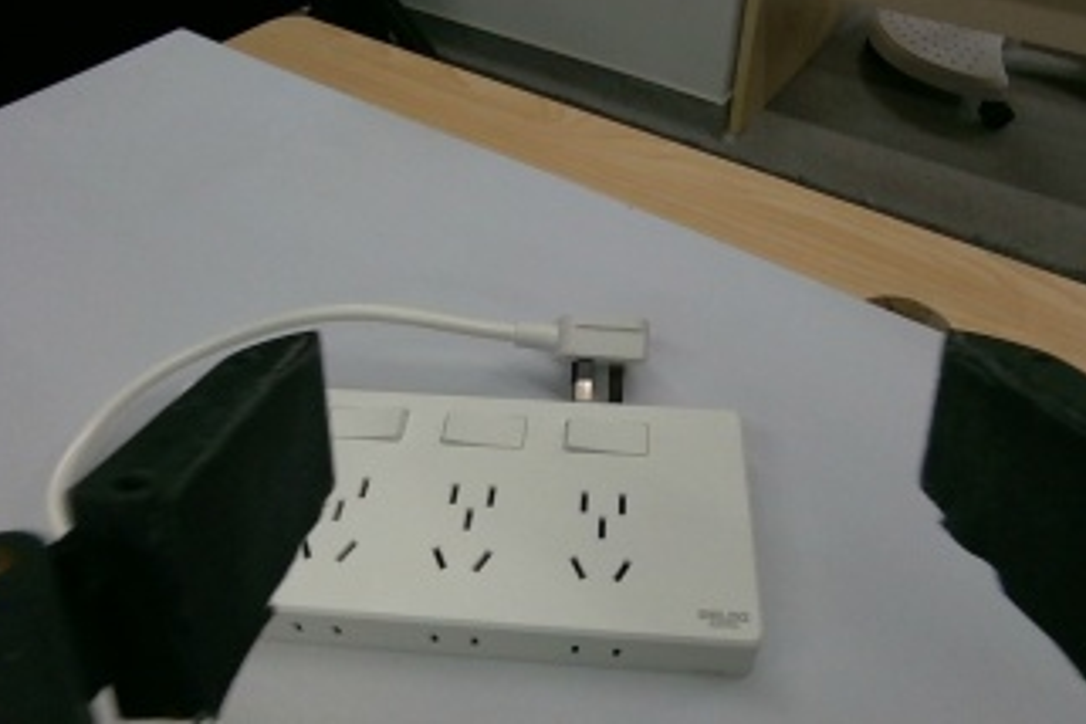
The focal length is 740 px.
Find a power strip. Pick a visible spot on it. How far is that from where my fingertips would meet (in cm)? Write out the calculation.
Where the fingertips would meet: pixel (621, 374), depth: about 11.2 cm
Power strip: pixel (532, 532), depth: about 23.8 cm
Ahead = object depth - fingertip depth = 23.8 - 11.2 = 12.6 cm
Right of the fingertips: about -1.8 cm
Down from the fingertips: about 6.1 cm
Straight-line distance = sqrt(ahead^2 + right^2 + down^2) = sqrt(12.6^2 + (-1.8)^2 + 6.1^2) = 14.1 cm
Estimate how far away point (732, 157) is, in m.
1.521
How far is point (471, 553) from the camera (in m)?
0.233
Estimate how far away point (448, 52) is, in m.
1.757
